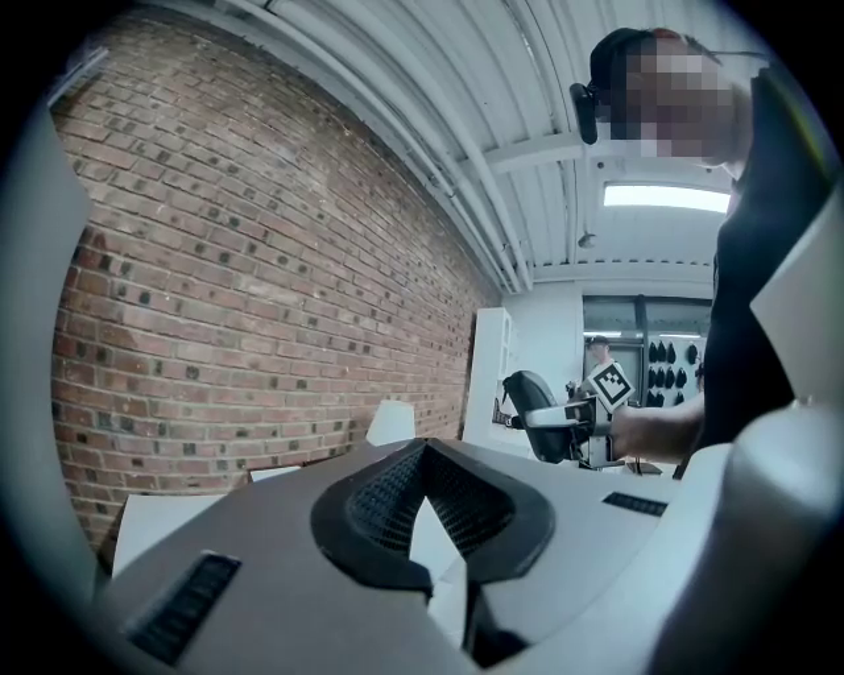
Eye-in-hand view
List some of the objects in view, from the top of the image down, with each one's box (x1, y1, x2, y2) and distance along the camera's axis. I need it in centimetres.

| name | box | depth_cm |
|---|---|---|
| white cabinet | [463, 307, 533, 457] | 171.5 |
| black office chair | [502, 370, 596, 464] | 25.2 |

